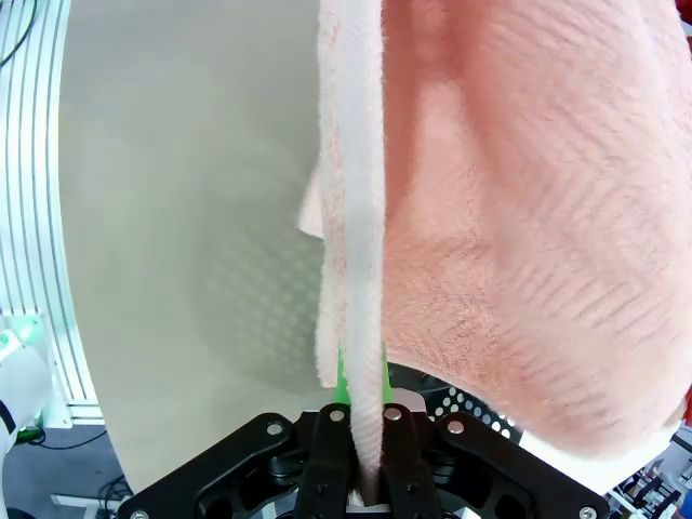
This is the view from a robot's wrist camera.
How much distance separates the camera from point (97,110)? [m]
In camera coordinates, point (97,110) has a depth of 0.393 metres.
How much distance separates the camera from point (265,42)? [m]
In camera coordinates, point (265,42) has a depth of 0.432 metres.
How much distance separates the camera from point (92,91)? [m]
In camera coordinates, point (92,91) has a depth of 0.384 metres.
